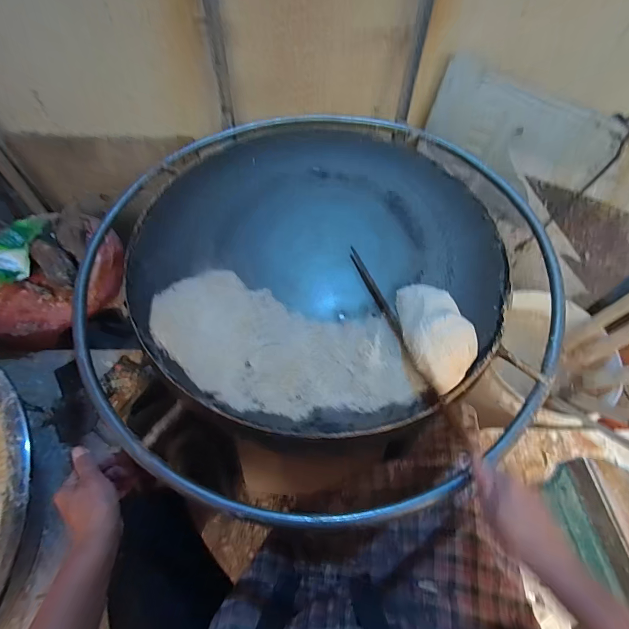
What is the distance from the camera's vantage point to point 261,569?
20.00 inches

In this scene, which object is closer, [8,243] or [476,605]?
[476,605]

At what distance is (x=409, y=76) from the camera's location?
2.574 ft

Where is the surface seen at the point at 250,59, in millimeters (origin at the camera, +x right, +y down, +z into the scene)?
(-147, -583, 778)

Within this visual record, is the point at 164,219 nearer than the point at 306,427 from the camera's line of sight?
No

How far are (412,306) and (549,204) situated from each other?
0.582 m

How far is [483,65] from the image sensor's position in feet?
2.524

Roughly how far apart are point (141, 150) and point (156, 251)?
561mm

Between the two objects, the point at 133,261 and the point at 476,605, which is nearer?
the point at 476,605

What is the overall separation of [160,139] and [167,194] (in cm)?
45.1

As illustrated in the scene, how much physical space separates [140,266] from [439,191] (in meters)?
0.556

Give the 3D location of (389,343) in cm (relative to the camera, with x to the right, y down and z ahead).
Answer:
(10.9, 4.2, 49.6)

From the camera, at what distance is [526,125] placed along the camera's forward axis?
77.0cm

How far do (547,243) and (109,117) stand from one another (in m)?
1.077

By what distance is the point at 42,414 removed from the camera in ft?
2.116

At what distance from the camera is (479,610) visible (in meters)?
0.417

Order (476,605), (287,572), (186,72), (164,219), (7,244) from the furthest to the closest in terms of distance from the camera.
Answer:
1. (186,72)
2. (7,244)
3. (164,219)
4. (287,572)
5. (476,605)

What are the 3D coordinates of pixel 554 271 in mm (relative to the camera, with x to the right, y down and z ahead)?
(417, -75, 592)

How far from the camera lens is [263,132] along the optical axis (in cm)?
78.5

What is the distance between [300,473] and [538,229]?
1.139m

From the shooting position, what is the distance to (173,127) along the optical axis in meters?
0.951

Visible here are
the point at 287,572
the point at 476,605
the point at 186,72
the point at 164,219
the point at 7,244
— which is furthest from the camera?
the point at 186,72

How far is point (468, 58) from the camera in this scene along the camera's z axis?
764 mm
